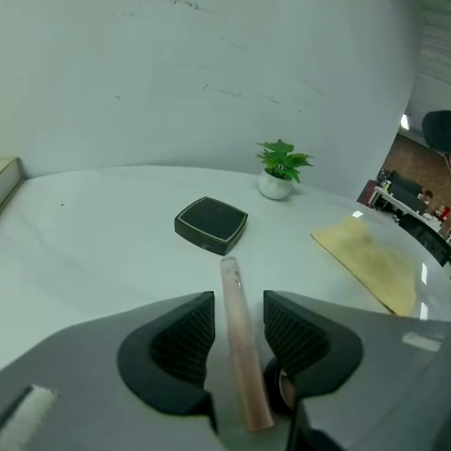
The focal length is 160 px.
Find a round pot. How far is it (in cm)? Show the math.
Pixel: (273, 187)
Edges: (258, 181), (289, 192)
Apparent size = √((289 - 258)² + (192 - 181)²) = 33 px
Real size ≈ 5.7 cm
Distance = focal length · real size / apparent size = 160 · 5.7 / 33 = 27.6 cm
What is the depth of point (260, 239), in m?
0.195
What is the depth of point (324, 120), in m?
0.497
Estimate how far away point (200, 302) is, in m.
0.095
